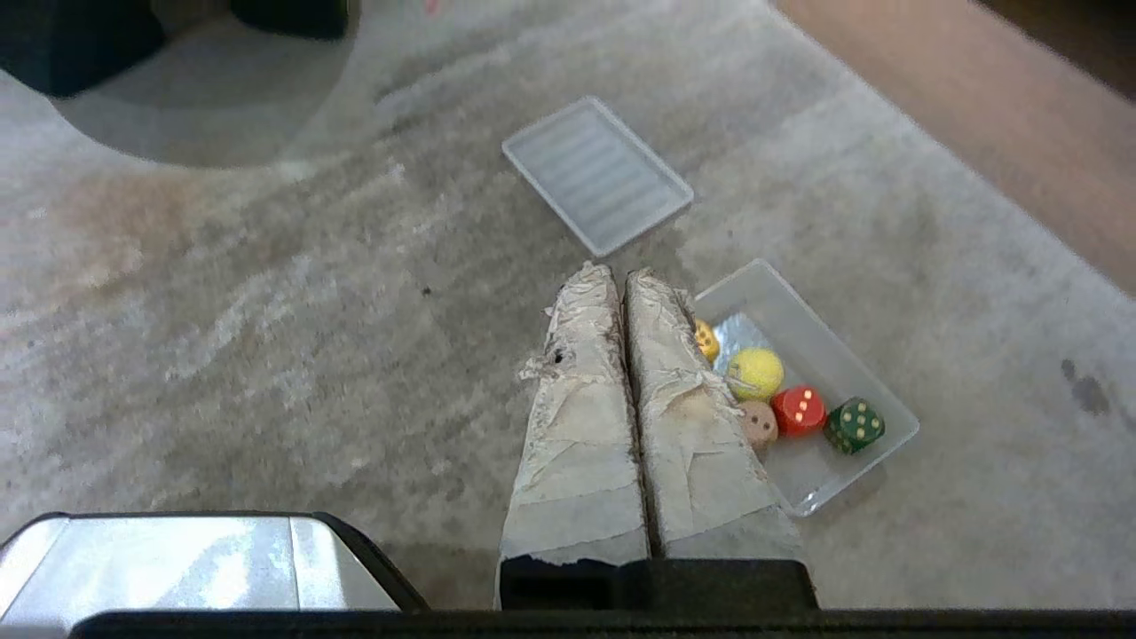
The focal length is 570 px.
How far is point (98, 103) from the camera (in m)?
1.037
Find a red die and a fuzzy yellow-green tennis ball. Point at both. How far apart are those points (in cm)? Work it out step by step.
Red die: at (799, 406), depth ~ 65.3 cm
Fuzzy yellow-green tennis ball: at (755, 369), depth ~ 67.2 cm
Difference in the image plane ~ 6.0 cm
Depth difference = 67.2 - 65.3 = 1.9 cm
Distance = sqrt(difference in the image plane**2 + depth difference**2) = sqrt(6.0**2 + 1.9**2) = 6.3 cm
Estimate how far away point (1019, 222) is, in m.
0.815
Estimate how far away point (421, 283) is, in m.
0.819
